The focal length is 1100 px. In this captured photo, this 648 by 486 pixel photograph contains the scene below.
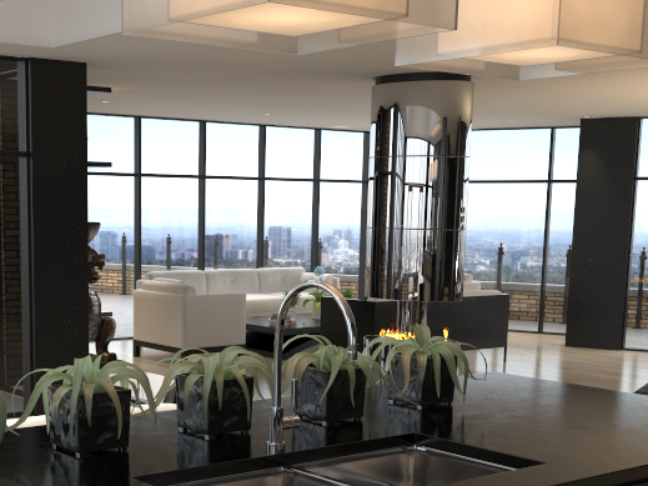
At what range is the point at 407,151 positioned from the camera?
9.38 m

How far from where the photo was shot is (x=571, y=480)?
2.43m

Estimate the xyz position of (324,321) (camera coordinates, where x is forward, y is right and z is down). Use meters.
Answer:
(11.53, 0.00, 0.82)

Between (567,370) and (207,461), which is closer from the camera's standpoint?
(207,461)

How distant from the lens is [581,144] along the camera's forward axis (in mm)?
13884

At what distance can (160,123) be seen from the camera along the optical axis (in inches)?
551

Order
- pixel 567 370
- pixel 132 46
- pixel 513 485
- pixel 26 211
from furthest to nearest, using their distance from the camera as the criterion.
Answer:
pixel 567 370 → pixel 26 211 → pixel 132 46 → pixel 513 485

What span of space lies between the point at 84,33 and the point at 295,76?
2504mm

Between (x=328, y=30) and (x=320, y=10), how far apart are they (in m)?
0.28

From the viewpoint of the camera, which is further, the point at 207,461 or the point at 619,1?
the point at 619,1

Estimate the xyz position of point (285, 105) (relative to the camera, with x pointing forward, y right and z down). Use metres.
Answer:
(12.30, -0.43, -1.47)

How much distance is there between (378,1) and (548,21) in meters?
0.61

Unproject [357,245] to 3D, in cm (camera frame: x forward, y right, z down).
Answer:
(1635, 48, 5)

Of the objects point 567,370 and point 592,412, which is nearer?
point 592,412

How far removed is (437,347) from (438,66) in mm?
814

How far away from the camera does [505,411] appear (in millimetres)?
3261

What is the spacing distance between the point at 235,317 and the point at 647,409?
28.2 feet

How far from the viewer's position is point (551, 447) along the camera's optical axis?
2769 mm

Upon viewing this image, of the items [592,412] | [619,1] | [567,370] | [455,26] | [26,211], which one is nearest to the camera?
[455,26]

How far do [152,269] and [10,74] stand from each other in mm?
5838

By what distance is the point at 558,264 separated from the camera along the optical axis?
15.3 m

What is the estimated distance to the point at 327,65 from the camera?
889cm

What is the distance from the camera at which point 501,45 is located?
2970 millimetres
